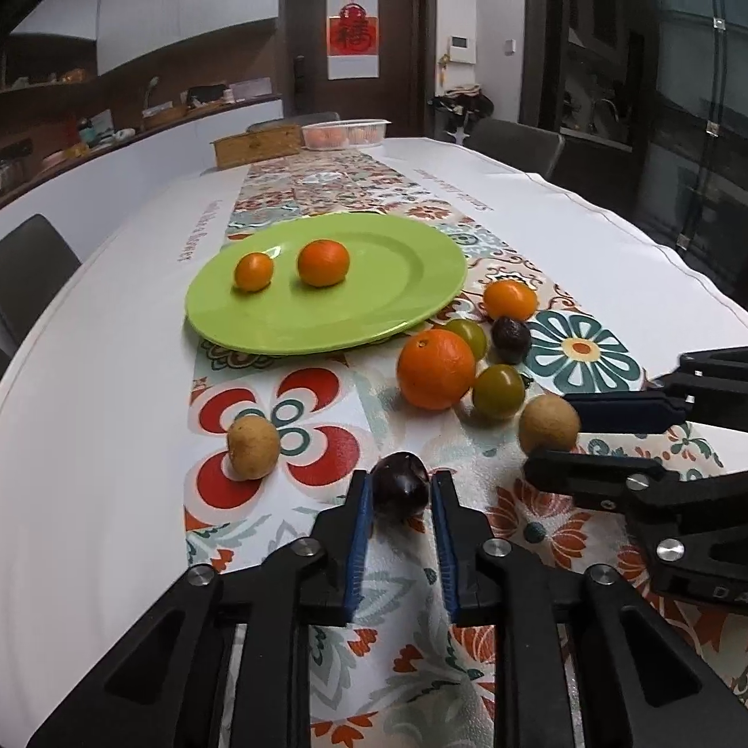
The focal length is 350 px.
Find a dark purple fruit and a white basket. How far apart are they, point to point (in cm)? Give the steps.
Dark purple fruit: at (400, 476), depth ≈ 12.4 cm
White basket: at (348, 133), depth ≈ 79.6 cm
Gap across the image ≈ 76.7 cm
Depth gap = 79.6 − 12.4 = 67.2 cm
Total distance = √(gap across the image² + depth gap²) = √(76.7² + 67.2²) = 102.0 cm
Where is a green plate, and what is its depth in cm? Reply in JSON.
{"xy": [406, 271], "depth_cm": 26.8}
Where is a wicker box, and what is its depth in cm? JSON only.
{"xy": [278, 141], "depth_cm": 76.6}
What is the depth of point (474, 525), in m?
0.090
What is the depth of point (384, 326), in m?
0.196
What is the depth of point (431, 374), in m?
0.158
